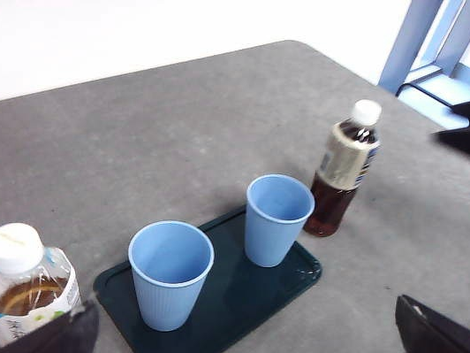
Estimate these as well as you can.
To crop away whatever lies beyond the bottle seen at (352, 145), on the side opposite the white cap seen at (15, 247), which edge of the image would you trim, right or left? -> right
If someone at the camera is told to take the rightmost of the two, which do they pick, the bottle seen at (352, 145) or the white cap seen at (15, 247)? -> the bottle
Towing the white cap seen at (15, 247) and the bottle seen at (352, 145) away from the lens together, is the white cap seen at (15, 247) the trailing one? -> yes
